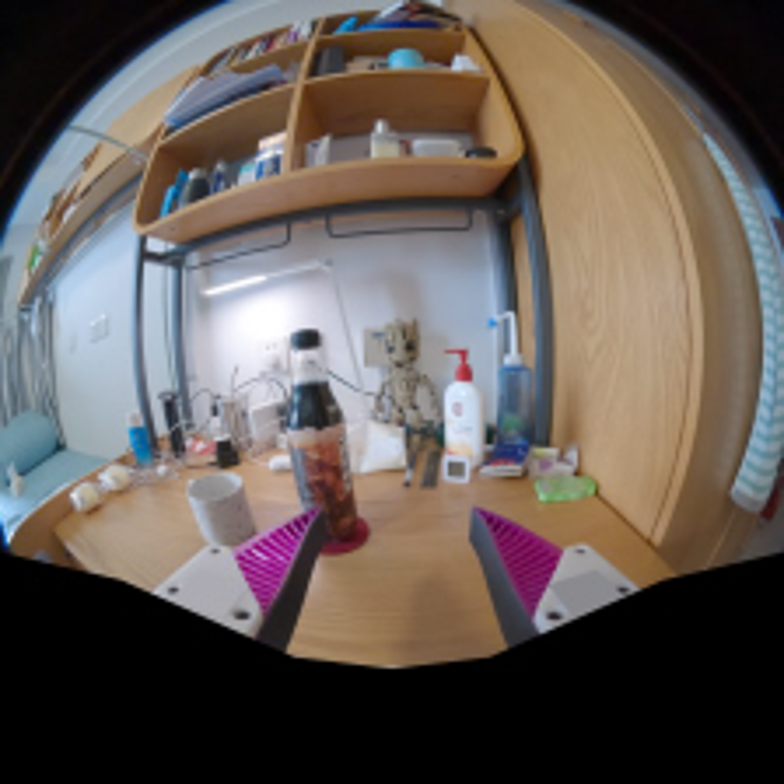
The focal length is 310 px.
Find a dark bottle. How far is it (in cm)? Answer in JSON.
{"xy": [316, 435], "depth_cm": 29.6}
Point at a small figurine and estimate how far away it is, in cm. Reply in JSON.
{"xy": [404, 383], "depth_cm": 58.5}
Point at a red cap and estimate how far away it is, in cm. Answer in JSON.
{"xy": [463, 372], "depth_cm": 49.5}
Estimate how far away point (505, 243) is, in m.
0.62
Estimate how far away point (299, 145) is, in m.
0.41
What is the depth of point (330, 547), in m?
0.31
